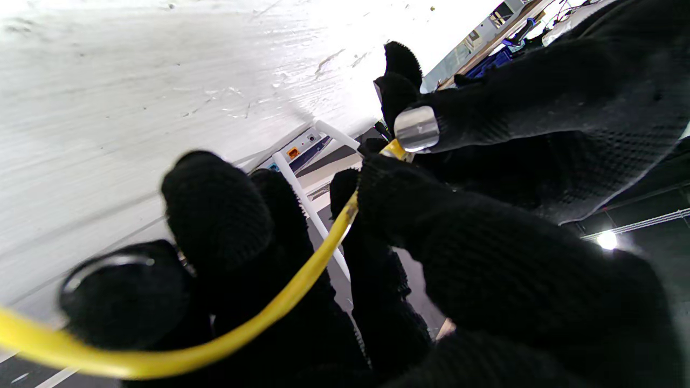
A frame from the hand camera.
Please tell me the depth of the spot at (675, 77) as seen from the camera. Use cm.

9.8cm.

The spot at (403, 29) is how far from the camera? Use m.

0.349m.

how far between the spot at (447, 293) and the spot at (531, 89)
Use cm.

7.5cm.

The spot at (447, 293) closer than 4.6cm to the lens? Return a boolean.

False

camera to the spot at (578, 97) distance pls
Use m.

0.093m.

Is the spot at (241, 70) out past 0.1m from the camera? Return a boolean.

True

